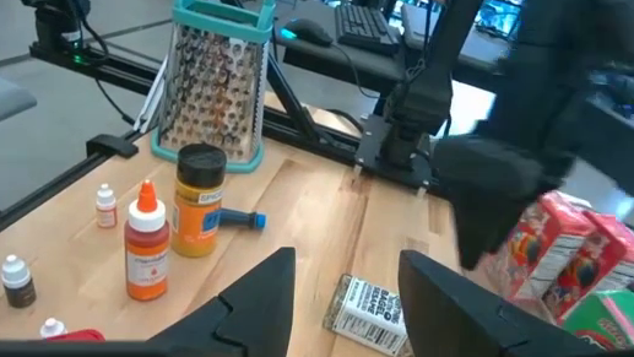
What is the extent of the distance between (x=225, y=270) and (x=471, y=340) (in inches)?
14.45

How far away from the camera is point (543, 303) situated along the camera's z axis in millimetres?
456

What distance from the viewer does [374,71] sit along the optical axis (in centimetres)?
93.7

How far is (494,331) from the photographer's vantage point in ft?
0.20

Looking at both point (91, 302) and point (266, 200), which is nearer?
point (91, 302)

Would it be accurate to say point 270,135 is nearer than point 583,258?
No

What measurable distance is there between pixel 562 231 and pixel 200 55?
45.1cm

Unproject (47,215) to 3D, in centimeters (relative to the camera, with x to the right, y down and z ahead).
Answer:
(-27.9, 3.8, 40.7)

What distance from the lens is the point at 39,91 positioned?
2200 mm

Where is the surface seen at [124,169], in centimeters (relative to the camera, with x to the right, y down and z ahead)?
(-24.1, -1.0, 49.9)

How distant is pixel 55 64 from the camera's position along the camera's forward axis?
0.68 metres

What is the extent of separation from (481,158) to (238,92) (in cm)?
35.6

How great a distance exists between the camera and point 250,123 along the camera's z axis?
534mm

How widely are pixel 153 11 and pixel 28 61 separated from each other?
159.6cm

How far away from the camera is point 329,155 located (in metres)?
0.65

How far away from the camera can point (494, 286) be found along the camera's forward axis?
19.07 inches

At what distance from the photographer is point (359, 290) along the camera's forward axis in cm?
37.1

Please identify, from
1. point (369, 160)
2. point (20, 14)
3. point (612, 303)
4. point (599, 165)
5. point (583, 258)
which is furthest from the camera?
point (20, 14)

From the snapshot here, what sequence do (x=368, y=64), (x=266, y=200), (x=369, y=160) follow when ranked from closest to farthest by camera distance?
(x=266, y=200), (x=369, y=160), (x=368, y=64)

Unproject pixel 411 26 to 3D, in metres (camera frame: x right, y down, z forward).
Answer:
(0.241, -0.387, 1.031)

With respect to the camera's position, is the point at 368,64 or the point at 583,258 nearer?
the point at 583,258

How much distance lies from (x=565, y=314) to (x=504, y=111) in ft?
0.97

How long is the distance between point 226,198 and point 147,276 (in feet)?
0.59
